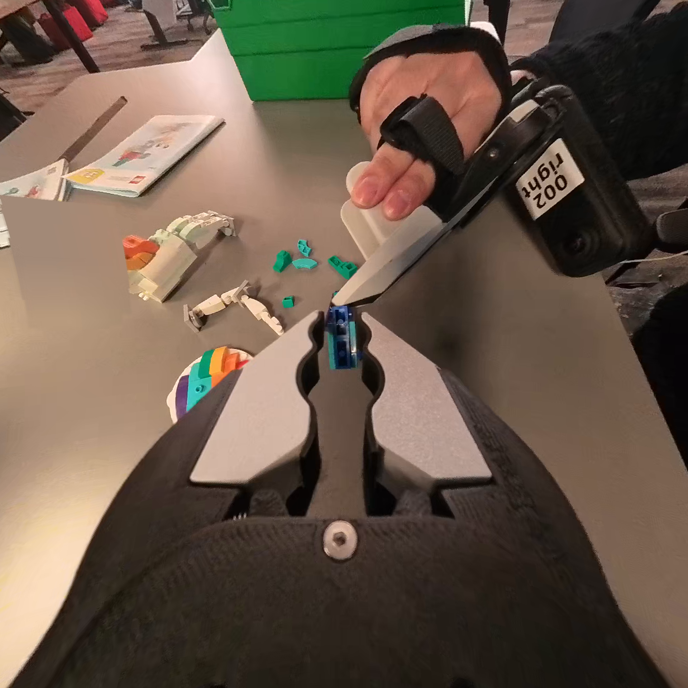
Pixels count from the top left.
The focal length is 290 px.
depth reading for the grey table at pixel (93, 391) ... 20.9 cm
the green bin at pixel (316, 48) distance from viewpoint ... 34.3 cm
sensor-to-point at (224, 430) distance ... 7.4 cm
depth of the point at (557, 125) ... 15.6 cm
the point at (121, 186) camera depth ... 32.4 cm
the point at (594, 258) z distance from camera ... 17.1 cm
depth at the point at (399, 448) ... 7.0 cm
